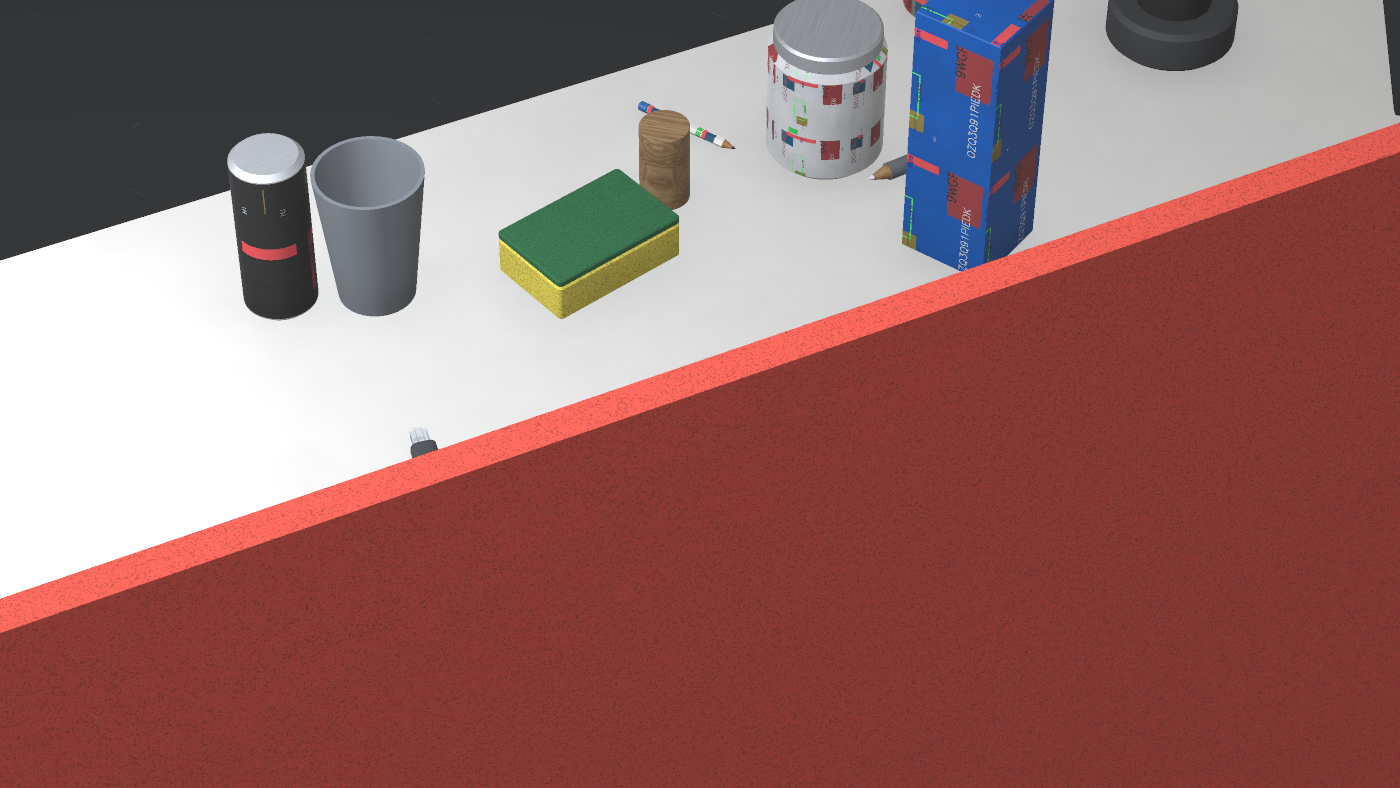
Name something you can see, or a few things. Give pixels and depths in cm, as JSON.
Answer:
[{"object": "cup", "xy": [371, 220], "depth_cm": 232.0}, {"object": "cylinder", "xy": [665, 157], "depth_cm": 244.4}]

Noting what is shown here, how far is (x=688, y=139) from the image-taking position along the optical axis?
8.033ft

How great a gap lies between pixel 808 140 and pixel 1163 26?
0.310 metres

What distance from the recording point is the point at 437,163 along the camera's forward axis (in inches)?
99.14

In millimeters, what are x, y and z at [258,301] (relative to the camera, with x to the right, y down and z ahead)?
(-311, -65, 2379)

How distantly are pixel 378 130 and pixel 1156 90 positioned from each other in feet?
4.635

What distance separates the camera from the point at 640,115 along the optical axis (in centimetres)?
256.0

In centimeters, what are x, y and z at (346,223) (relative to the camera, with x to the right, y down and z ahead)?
(-24.3, -11.7, 232.6)

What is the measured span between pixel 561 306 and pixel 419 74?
1.539 meters

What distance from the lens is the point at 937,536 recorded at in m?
1.775

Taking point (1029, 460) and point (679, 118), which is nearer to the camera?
point (1029, 460)

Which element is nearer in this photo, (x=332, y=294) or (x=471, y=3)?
(x=332, y=294)

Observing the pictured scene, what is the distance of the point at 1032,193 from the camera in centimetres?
243.4

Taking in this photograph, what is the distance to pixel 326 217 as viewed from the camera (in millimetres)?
2336

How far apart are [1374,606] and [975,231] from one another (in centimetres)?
49.6

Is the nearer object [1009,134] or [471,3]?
[1009,134]

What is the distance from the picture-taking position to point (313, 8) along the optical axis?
396.5cm

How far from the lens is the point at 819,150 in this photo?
2480mm
